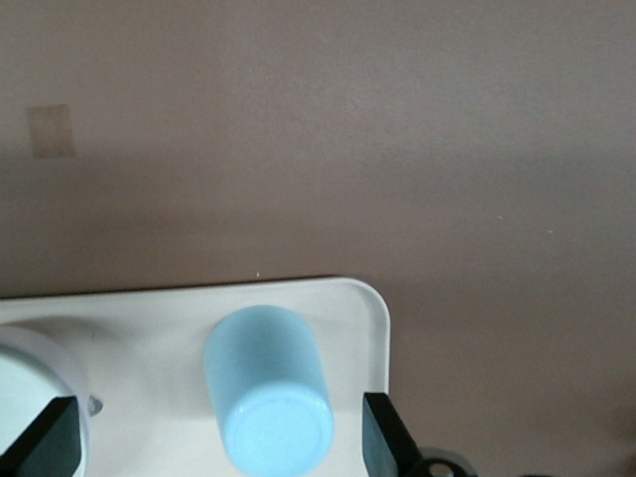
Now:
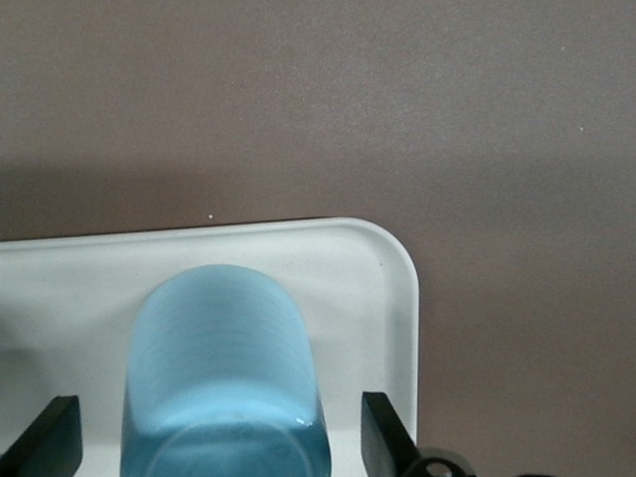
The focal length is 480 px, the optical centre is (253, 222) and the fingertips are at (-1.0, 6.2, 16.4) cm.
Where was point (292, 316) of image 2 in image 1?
[310, 340]
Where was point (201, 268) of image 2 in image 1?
[251, 308]
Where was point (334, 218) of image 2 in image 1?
[337, 277]
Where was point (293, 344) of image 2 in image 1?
[312, 358]
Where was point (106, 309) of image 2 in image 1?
[190, 333]
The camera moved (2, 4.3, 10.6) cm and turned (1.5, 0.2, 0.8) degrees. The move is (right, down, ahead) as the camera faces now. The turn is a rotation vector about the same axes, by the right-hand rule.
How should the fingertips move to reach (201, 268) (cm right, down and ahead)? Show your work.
Match in image 1: (251, 308)
Lens distortion: small
With the camera's turn undone = (251, 308) rotated by (-1.5, -0.2, -0.8) degrees = (251, 321)
Shift in y = 321 - 268 = 53 px
Pixels from centre = 321 - 222 = 99 px
Depth = (focal length × move down - pixels from centre × move ahead) / shift = (480 × 4.3 - 99 × 10.6) / 53 = (2064 - 1049.4) / 53 = 1014.6 / 53 = 19.1 cm
Right of the camera = (x - centre x) × depth / focal length = (201 - 253) × 19.1 / 480 = -2.1 cm
Down from the camera = (y - centre y) × depth / focal length = (268 - 222) × 19.1 / 480 = 1.8 cm
Offset = (right, down, depth) - fingertips = (-2.1, 1.8, 19.1) - (-1.0, 6.2, 16.4) = (-1.1, -4.4, 2.7) cm
Between the fingers? no
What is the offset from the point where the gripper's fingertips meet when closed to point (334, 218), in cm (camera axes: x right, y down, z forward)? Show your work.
Match in image 1: (337, 277)
Lens distortion: small
With the camera's turn undone = (337, 277) rotated by (-1.5, -0.2, -0.8) degrees = (336, 289)
Shift in y = 289 - 218 = 71 px
Pixels from centre = 289 - 222 = 67 px
Depth = (focal length × move down - pixels from centre × move ahead) / shift = (480 × 4.3 - 67 × 10.6) / 71 = (2064 - 710.2) / 71 = 1353.8 / 71 = 19.1 cm
Right of the camera = (x - centre x) × depth / focal length = (334 - 253) × 19.1 / 480 = 3.2 cm
Down from the camera = (y - centre y) × depth / focal length = (218 - 222) × 19.1 / 480 = -0.2 cm
Offset = (right, down, depth) - fingertips = (3.2, -0.2, 19.1) - (-1.0, 6.2, 16.4) = (4.2, -6.4, 2.7) cm
Between the fingers? no
